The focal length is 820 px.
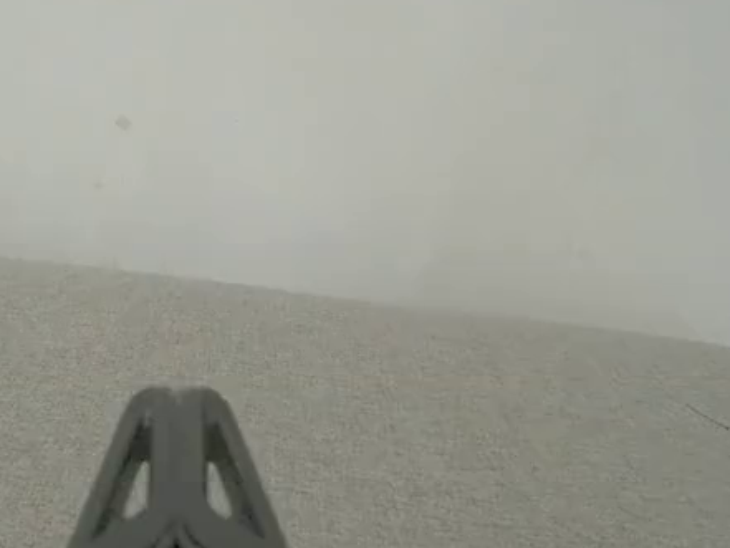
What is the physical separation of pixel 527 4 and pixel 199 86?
0.20 m

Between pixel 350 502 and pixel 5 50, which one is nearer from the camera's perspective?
pixel 350 502

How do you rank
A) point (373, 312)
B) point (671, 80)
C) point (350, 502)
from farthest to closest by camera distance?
point (671, 80) → point (373, 312) → point (350, 502)

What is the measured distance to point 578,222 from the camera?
0.58 metres

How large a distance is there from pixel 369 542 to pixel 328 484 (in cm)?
3.1

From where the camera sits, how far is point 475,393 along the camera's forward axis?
39.5 cm

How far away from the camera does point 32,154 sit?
1.749 feet

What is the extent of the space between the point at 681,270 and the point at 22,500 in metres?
0.47

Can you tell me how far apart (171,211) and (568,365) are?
27.6 cm

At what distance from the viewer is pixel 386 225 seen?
0.57 m

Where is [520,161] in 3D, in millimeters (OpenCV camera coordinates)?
(94, -69, 555)

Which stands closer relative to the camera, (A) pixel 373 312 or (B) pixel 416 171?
(A) pixel 373 312

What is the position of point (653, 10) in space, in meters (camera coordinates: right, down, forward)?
(0.156, -0.145, 0.518)

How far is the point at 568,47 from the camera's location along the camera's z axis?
1.721ft

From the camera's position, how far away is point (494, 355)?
0.44m

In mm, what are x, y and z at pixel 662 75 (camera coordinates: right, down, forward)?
(168, -113, 536)

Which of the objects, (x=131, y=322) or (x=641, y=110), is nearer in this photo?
(x=131, y=322)

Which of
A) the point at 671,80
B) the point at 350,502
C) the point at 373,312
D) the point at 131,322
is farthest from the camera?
the point at 671,80

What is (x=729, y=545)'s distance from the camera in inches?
13.34

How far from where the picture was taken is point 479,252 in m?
0.58

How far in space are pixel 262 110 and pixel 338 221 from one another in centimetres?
9.1

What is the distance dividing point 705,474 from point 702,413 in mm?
55

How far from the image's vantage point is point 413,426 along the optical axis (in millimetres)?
359
